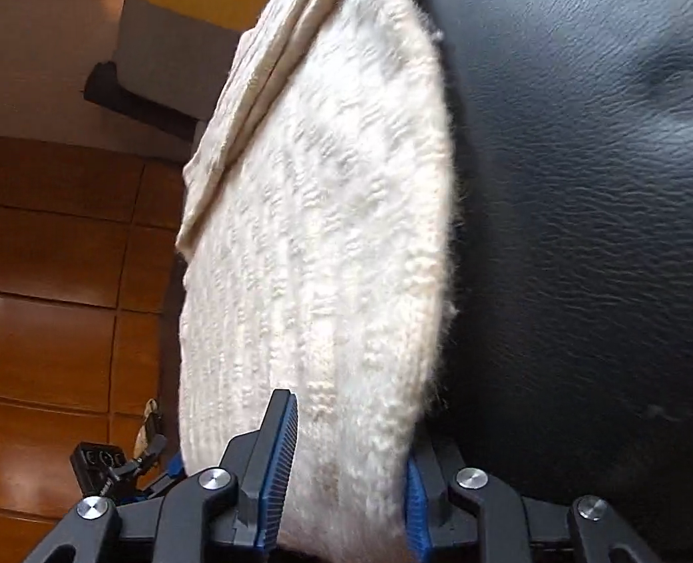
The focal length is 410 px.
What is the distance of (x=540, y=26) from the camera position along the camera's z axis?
88 millimetres

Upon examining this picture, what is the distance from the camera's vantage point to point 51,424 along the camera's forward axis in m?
1.034

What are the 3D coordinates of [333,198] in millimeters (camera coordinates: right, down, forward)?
(-5, -35, 170)

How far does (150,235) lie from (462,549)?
1671 millimetres

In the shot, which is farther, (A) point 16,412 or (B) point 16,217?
(B) point 16,217

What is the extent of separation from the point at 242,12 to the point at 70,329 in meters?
1.152

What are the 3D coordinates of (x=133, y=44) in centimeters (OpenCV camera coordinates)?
(-63.8, -71.8, 96.2)

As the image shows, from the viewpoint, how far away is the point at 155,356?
1.333 metres

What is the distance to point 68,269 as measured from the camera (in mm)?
1266

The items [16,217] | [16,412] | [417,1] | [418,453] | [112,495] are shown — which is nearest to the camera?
[418,453]

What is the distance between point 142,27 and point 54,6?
462 mm

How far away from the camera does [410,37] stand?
0.442ft

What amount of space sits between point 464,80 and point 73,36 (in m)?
1.572

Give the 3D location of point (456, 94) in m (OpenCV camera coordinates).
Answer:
(0.036, -0.062, 0.121)

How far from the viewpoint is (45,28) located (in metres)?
0.942

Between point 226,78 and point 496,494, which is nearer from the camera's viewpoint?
point 496,494

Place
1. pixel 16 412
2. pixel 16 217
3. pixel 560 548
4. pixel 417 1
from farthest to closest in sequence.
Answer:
1. pixel 16 217
2. pixel 16 412
3. pixel 417 1
4. pixel 560 548

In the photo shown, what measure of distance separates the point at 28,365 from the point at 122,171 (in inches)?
35.91

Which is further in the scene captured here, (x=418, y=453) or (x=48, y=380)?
(x=48, y=380)

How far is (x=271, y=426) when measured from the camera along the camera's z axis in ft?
0.332

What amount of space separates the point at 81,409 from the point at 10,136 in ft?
4.134

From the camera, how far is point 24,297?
113.3 cm

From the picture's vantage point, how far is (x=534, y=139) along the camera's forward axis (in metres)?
0.092
